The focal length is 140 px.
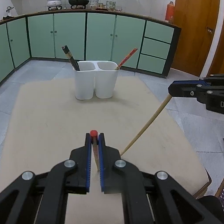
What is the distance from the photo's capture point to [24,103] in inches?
16.75

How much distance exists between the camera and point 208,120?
4.349ft

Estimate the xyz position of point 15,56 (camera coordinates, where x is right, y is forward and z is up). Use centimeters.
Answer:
(-131.9, 140.4, 77.1)

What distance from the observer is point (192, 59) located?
2.055m

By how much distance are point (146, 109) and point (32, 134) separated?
398 millimetres

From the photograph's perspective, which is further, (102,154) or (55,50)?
(55,50)

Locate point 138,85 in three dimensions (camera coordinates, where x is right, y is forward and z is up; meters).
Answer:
(0.122, 0.612, 0.121)

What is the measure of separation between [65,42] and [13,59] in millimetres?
787

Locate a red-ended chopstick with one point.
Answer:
(95, 152)

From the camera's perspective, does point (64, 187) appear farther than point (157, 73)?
No

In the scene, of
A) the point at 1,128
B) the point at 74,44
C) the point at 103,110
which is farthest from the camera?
the point at 74,44

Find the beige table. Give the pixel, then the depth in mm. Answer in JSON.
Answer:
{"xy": [54, 119], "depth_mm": 397}

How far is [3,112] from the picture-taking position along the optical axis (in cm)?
98.0

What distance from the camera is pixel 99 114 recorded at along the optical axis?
1.457 ft

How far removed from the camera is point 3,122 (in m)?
0.898

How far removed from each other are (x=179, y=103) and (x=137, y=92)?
113.5cm

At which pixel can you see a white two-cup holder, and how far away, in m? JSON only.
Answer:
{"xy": [95, 82], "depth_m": 0.458}

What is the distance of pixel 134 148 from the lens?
1.207 ft

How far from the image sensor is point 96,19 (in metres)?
1.381

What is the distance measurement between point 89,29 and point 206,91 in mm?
1745
